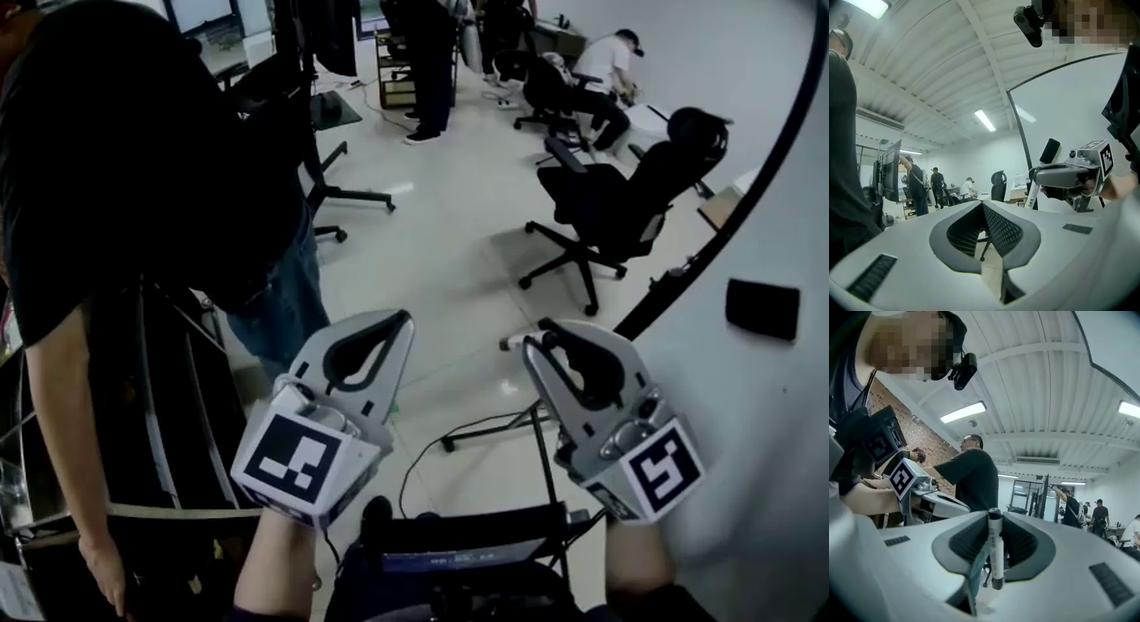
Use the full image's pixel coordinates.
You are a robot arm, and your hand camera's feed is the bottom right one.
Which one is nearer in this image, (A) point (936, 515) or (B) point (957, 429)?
(A) point (936, 515)

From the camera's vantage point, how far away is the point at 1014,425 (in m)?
2.01

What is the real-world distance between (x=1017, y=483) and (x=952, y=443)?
11.317 feet

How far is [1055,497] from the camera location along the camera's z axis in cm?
357.4

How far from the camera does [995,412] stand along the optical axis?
1853 mm

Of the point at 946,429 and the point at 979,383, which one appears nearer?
the point at 979,383

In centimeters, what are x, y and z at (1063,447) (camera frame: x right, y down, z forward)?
(224.8, -54.2, 204.3)

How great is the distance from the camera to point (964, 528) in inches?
2.62

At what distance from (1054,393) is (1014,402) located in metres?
0.76

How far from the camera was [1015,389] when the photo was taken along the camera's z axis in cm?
126.3

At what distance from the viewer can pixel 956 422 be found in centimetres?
257.1

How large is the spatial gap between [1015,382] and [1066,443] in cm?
203.7

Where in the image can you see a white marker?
[994, 548]

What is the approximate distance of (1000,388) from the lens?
1.33 meters

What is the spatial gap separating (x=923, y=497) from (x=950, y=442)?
3.14 meters

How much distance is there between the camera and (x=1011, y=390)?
130.3 centimetres

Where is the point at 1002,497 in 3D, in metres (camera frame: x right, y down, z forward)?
(0.863, 1.530, 4.413)

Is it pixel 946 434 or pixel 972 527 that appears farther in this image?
pixel 946 434
